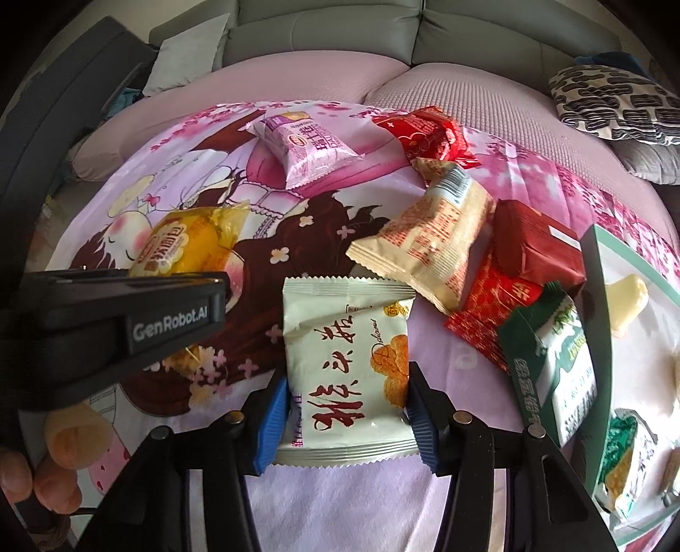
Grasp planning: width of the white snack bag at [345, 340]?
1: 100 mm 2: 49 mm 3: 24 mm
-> 2
